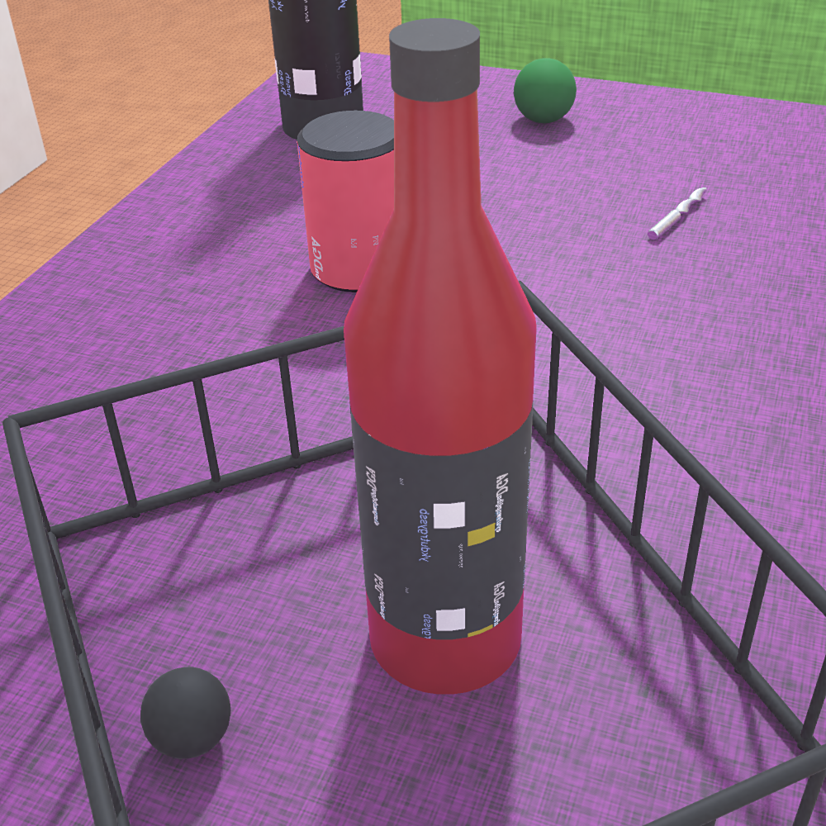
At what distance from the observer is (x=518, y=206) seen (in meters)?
0.891

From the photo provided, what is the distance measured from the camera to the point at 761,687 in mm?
510

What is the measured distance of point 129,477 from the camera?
0.604 metres

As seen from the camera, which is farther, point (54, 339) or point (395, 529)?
point (54, 339)

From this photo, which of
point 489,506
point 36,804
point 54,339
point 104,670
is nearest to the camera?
point 489,506

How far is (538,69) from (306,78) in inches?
8.06

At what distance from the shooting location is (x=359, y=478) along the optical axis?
1.534 feet

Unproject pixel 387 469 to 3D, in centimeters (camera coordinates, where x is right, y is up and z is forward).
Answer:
(-1.0, -2.3, 44.2)

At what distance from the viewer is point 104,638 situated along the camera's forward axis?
21.84 inches

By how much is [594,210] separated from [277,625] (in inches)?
18.64

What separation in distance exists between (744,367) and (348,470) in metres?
0.268

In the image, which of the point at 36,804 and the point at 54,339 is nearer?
the point at 36,804

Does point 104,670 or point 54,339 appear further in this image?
point 54,339

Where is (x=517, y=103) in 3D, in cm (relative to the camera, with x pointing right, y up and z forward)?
(9.4, 28.0, 99.6)

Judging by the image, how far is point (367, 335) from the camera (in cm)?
41.4

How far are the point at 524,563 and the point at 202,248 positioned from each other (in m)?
0.455

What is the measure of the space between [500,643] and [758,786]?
155 mm

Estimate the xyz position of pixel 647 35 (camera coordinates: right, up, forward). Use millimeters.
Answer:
(286, 459, 1342)

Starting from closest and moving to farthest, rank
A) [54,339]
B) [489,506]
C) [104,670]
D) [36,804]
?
[489,506]
[36,804]
[104,670]
[54,339]

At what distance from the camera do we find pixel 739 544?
592 millimetres

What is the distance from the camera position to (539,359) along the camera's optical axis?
728 mm

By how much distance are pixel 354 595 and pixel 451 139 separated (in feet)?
0.912

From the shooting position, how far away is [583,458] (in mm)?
650
